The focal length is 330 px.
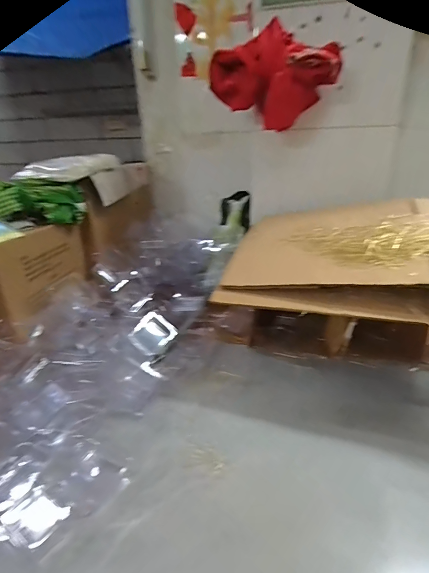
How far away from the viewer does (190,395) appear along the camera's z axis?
2.024 feet

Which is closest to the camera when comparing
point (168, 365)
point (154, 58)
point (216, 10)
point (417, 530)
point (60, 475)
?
point (417, 530)

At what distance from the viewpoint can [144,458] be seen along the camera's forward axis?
497 millimetres

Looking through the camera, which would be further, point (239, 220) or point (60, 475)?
point (239, 220)

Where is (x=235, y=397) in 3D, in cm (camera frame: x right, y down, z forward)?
(3.9, 20.5, 61.5)

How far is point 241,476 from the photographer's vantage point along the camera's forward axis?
1.526 feet

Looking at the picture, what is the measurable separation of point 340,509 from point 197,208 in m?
0.905

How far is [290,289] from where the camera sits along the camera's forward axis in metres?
0.578

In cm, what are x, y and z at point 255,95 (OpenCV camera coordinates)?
(9.3, -43.9, 76.4)

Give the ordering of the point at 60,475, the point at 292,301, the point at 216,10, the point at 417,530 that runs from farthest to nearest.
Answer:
1. the point at 216,10
2. the point at 292,301
3. the point at 60,475
4. the point at 417,530

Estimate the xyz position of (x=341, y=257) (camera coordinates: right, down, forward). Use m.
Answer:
(0.224, -0.050, 0.586)

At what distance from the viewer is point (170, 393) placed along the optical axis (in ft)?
2.033

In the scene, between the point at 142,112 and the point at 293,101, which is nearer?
the point at 293,101

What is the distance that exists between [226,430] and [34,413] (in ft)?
1.095

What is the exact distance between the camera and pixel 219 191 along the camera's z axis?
1.102m

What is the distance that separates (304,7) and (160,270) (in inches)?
27.37

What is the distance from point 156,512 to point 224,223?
0.762 meters

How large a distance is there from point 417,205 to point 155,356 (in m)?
0.646

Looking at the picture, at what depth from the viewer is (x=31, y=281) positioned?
68.8 centimetres

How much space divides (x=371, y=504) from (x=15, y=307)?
0.698 m

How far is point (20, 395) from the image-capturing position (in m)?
0.577

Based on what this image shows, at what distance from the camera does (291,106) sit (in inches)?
28.36

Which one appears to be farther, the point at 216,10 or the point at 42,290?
the point at 216,10
